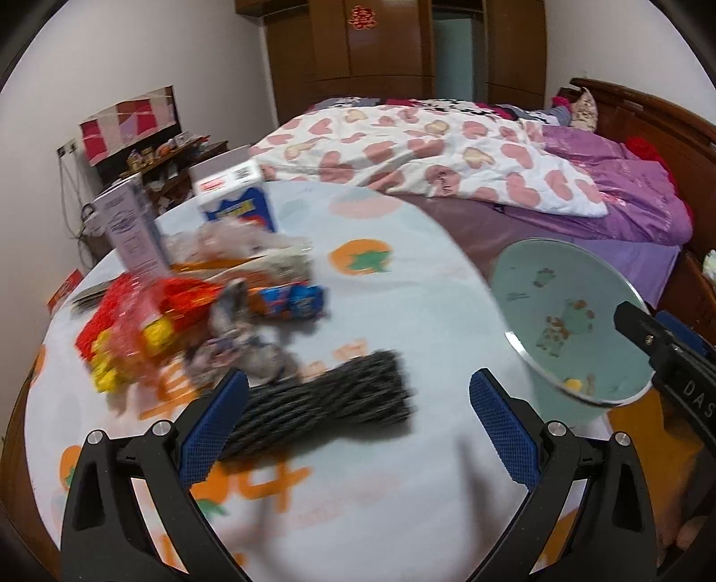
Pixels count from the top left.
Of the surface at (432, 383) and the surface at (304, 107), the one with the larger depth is the surface at (304, 107).
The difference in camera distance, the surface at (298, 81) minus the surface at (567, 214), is 229.4 cm.
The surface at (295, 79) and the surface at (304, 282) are 405.2 cm apart.
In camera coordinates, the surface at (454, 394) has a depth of 15.3 cm.
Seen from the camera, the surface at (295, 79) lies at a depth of 288.0 cm.
